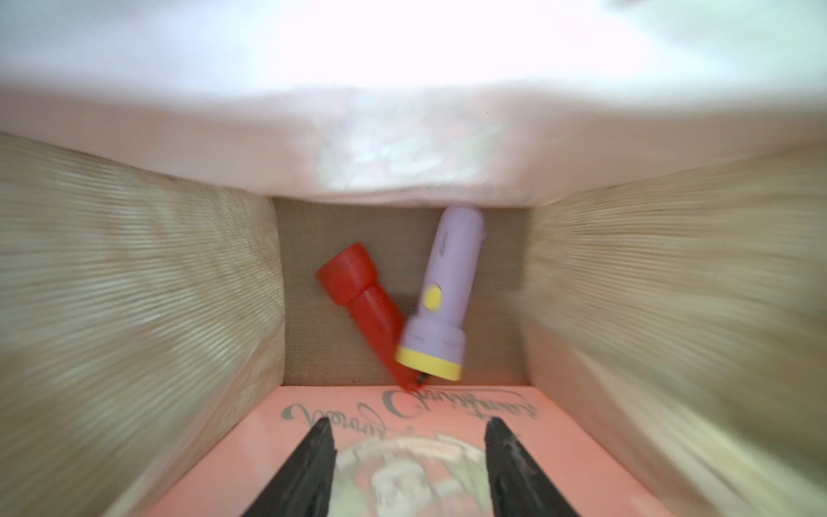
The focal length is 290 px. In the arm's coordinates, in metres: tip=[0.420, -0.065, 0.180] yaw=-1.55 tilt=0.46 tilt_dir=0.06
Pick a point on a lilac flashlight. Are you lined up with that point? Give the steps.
Lilac flashlight: pixel (432, 345)
Spot straight below the gripper: (411, 335)
Gap right in the picture: about 0.015 m
Gap up in the picture: about -0.005 m
Picture right, in the arm's axes = (cos(yaw), sin(yaw)) = (cos(-1.55), sin(-1.55)) = (0.021, -1.000)
Picture up, in the arm's axes = (-sin(yaw), cos(yaw)) = (1.000, 0.021)
Move = gap right * picture right + gap up * picture up = 0.015 * (0.021, -1.000) + (-0.005) * (1.000, 0.021) = (-0.005, -0.015) m
Goal = tip + move = (0.420, -0.065) + (-0.005, -0.015) = (0.415, -0.080) m
Length of the move = sqrt((-0.005)^2 + (-0.015)^2) = 0.016 m
Lined up (within 0.02 m)? 0.016 < 0.02, so yes
